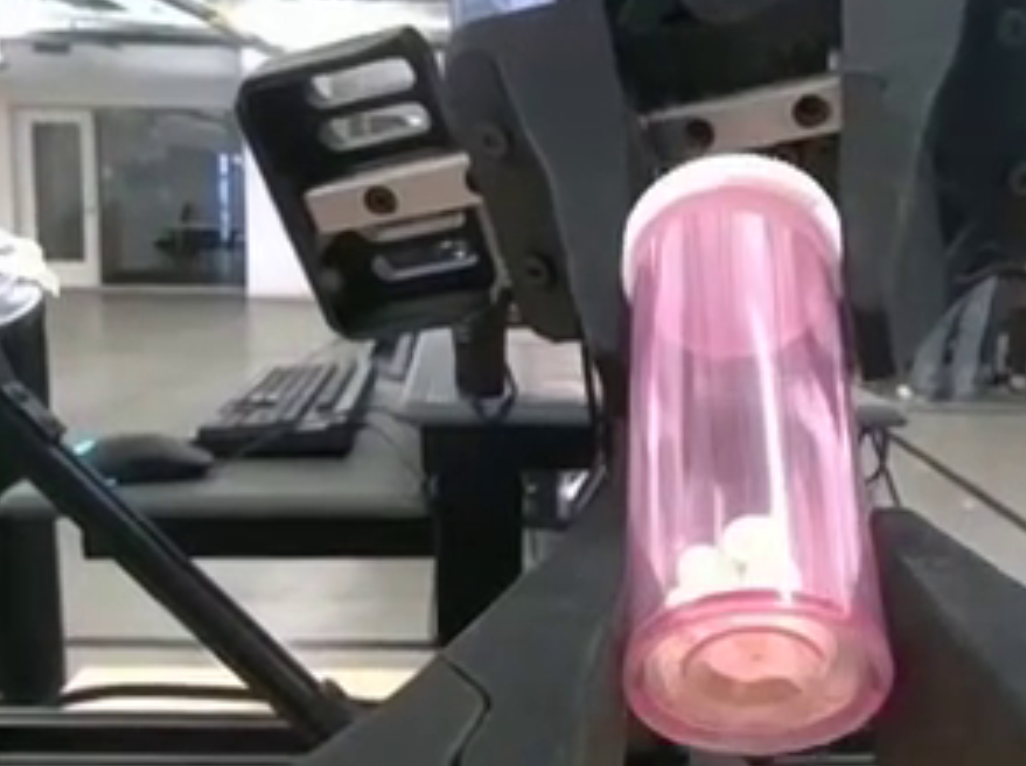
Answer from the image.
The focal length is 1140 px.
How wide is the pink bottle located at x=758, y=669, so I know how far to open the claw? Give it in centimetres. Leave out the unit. 2
